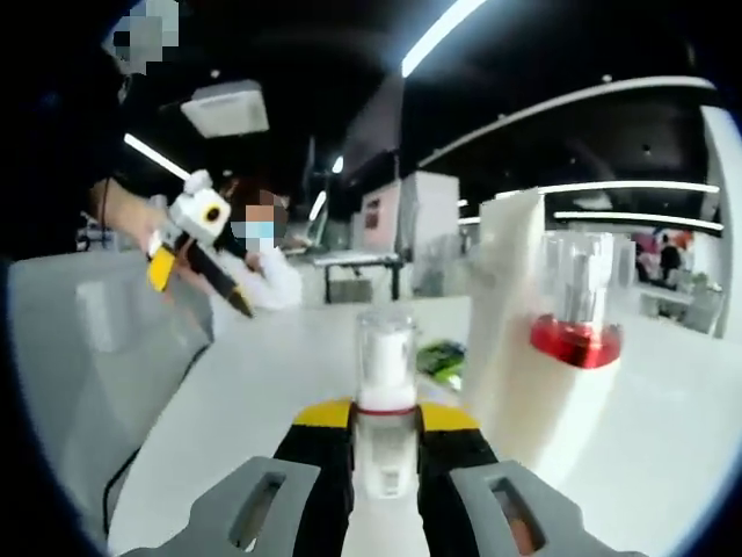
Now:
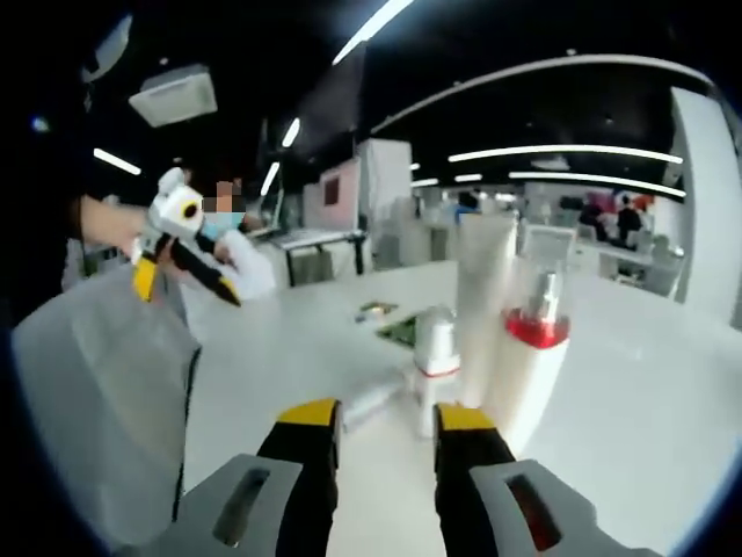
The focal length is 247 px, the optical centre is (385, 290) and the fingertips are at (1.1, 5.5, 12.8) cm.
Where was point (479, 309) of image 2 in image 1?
[497, 317]
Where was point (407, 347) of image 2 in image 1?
[426, 374]
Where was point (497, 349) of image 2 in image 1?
[522, 370]
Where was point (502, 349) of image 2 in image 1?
[528, 370]
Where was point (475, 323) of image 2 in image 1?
[493, 336]
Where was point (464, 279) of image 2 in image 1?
[479, 281]
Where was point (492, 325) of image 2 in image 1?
[514, 338]
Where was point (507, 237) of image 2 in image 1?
[530, 218]
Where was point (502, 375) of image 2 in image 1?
[524, 405]
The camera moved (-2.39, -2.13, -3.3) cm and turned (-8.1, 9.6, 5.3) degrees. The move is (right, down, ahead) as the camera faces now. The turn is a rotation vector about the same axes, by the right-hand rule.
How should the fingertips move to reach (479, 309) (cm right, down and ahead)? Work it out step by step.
Same point in image 1: (497, 317)
Lens distortion: small
With the camera's turn undone = (497, 317) rotated by (8.1, -9.6, -5.3) degrees = (450, 273)
Disparity in y = 273 - 309 = -36 px
Pixels from centre = 273 - 290 = -17 px
Depth = (focal length * move down - pixels from centre * move ahead) / disparity = (247 * (-2.13) - (-17) * (-3.3)) / (-36) = (-526.11 - 56.1) / (-36) = -582.21 / (-36) = 16.2 cm
Right of the camera ≈ 6.5 cm
Down from the camera ≈ 1.3 cm
From the fingertips = (right, down, depth) - fingertips = (6.5, 1.3, 16.2) - (1.1, 5.5, 12.8) = (5.4, -4.2, 3.4) cm
Between the fingers? no
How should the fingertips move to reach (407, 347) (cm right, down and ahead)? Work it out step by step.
Same point in image 1: (426, 374)
Lens distortion: too large to triangulate
Depth ≈ 35.2 cm
Right of the camera ≈ 3.1 cm
Down from the camera ≈ 8.3 cm
From the fingertips = (right, down, depth) - fingertips = (3.1, 8.3, 35.2) - (1.1, 5.5, 12.8) = (2.0, 2.8, 22.4) cm
Between the fingers? no
